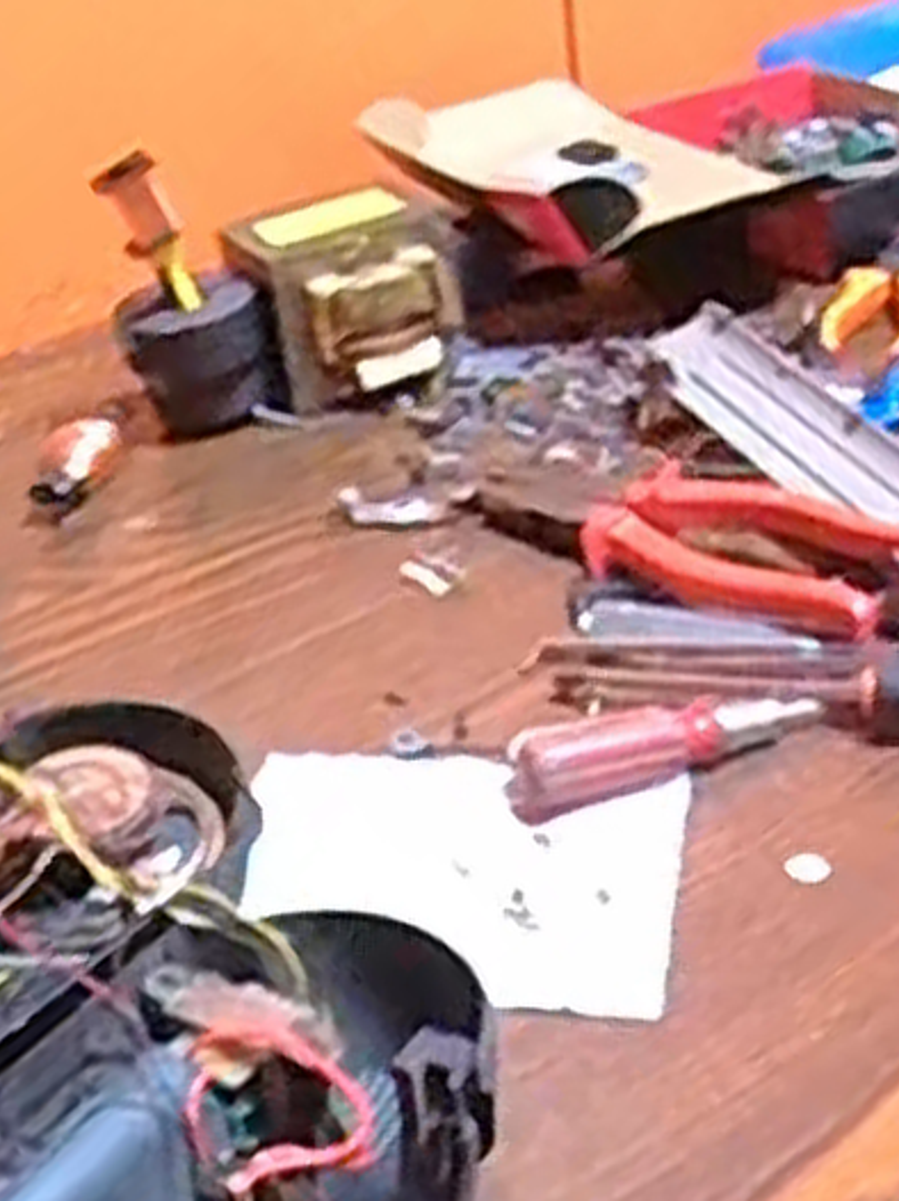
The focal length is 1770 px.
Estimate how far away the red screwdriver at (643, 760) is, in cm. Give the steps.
Opposite edges: (510, 802), (820, 702)
Physical size parallel to the image plane ≈ 10.0 cm
Apparent size = √((820 - 510)² + (802 - 702)²) = 326 px
Distance = focal length · physical size / apparent size = 1770 · 10.0 / 326 = 54.3 cm
